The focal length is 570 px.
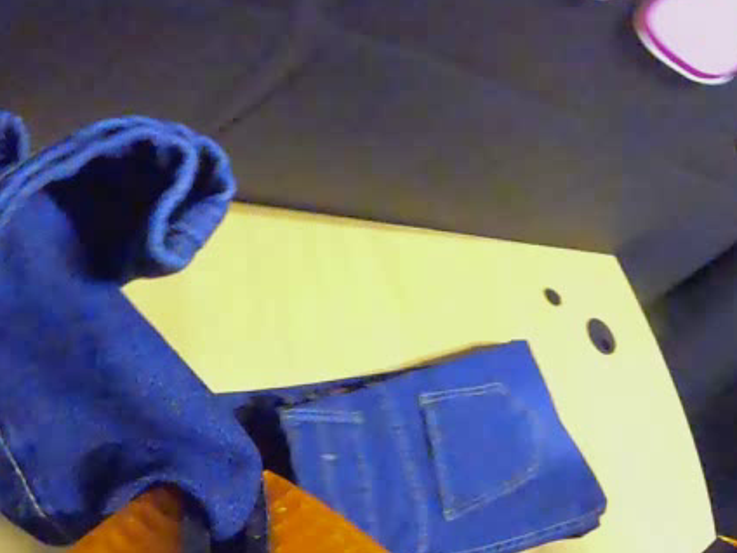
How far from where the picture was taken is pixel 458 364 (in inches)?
18.75

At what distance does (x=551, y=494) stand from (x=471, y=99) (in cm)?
36.7

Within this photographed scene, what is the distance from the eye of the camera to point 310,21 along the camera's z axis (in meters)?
0.234

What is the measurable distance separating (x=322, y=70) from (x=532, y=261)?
0.458 metres

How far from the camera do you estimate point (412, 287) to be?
1.772 feet

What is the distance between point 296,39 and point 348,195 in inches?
8.45

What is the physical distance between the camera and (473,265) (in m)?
0.601

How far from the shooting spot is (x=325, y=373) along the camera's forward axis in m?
0.446

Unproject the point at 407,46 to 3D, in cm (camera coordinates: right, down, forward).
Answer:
(2.5, -13.1, 26.2)

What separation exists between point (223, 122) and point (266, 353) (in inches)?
8.24

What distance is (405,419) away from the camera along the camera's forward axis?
1.366 feet

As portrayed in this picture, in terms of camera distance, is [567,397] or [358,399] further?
[567,397]

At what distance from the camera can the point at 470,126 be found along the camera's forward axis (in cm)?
35.2

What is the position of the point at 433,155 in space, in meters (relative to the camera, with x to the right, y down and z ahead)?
(0.049, -0.096, 0.390)

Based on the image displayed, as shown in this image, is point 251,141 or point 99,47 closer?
point 99,47

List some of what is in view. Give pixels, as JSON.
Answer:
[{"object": "dark blue denim jeans", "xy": [68, 338]}]

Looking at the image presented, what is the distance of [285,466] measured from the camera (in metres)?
0.345

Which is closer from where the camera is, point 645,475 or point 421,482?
point 421,482
